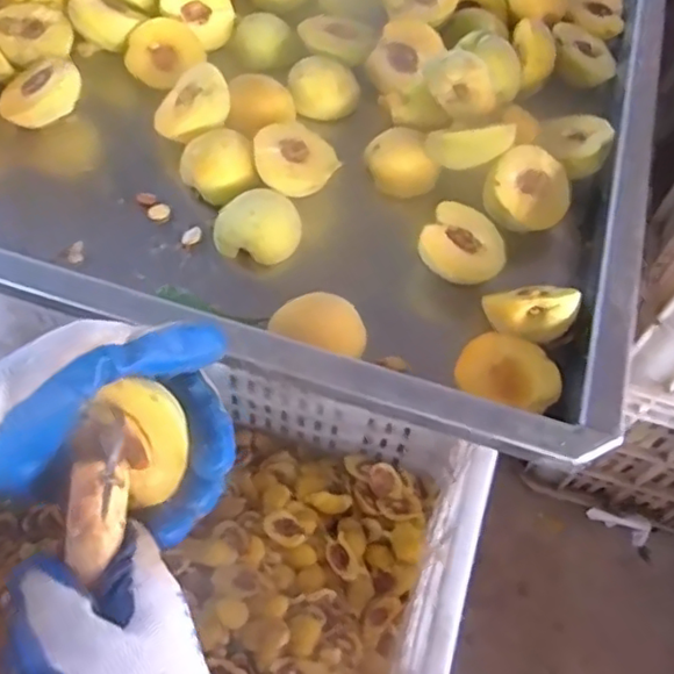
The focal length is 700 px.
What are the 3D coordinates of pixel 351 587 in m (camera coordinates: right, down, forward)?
(0.014, 0.236, 0.658)

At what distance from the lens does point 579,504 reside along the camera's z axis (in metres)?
0.834

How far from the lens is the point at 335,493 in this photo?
699 mm

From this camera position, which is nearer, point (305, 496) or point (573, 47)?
point (573, 47)

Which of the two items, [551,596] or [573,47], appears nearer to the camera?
[573,47]

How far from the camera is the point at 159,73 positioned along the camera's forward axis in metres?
0.560

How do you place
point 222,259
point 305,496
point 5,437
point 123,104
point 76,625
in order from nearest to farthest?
point 76,625, point 5,437, point 222,259, point 123,104, point 305,496

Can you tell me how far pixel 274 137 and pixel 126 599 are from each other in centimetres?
34.3

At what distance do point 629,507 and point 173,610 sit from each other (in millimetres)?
683

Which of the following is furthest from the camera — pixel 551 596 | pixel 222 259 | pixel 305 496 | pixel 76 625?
pixel 551 596

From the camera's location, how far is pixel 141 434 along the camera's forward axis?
307 mm

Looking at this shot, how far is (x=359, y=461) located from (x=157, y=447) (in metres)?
0.446

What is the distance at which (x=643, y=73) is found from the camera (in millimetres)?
549

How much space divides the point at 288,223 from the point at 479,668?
1.746 feet

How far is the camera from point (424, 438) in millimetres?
676

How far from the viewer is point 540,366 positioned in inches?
16.64

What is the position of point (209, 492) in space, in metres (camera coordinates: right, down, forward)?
(-0.056, 0.068, 0.308)

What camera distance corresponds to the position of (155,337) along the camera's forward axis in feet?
1.022

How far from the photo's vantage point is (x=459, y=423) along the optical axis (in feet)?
1.230

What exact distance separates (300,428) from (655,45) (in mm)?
468

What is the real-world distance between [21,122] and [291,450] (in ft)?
1.329

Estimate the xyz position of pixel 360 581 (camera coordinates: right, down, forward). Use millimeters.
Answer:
(22, 231, 659)

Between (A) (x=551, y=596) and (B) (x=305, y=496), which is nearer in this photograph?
(B) (x=305, y=496)
